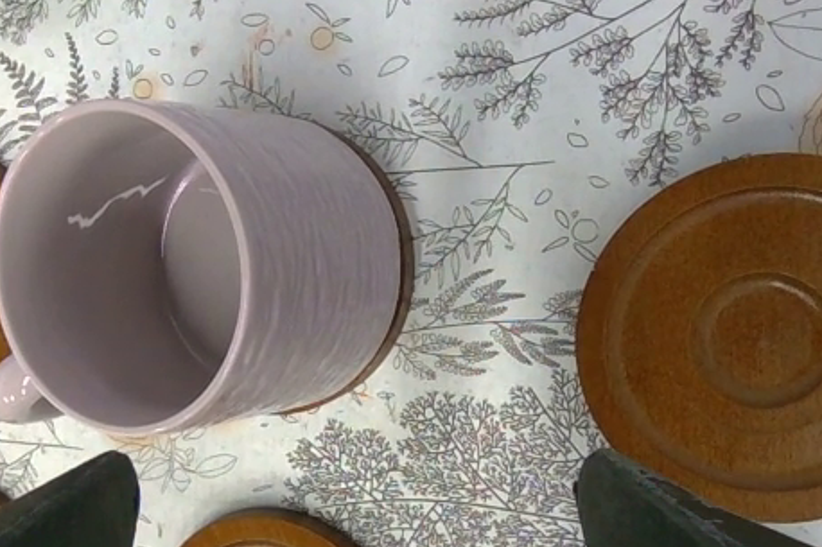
The gap between the jaw tips and the coaster at (783, 325) is about 15.3 centimetres.
Laterally, the white mug at (198, 241) lies away from the gripper tips by 6.1 centimetres to the left.
In the pointing direction, the distance still to close between the jaws and the white mug at (198, 241) is 14.5 centimetres.
